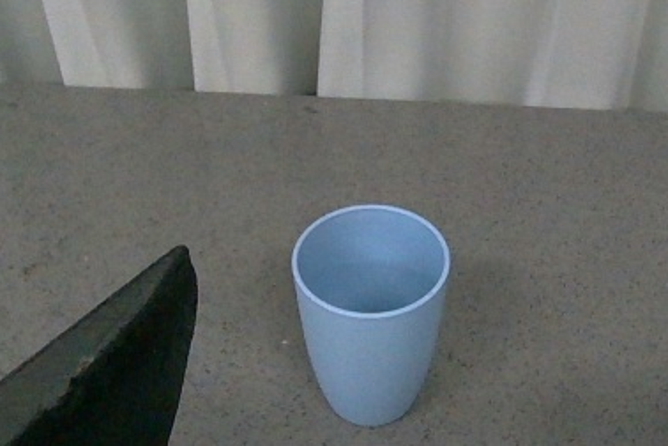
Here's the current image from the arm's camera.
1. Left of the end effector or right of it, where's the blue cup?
Left, that's it.
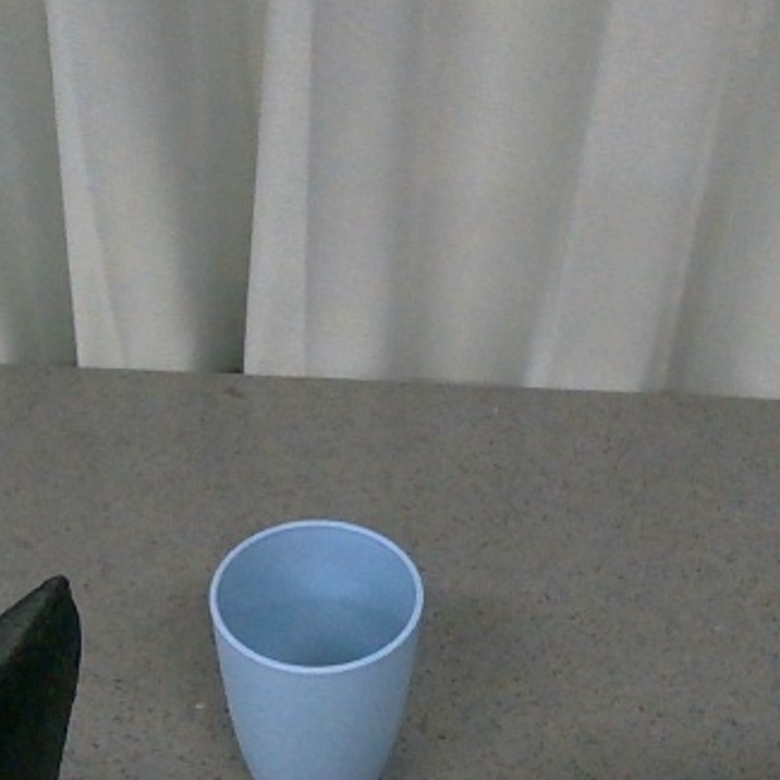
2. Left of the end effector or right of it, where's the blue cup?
Left, that's it.
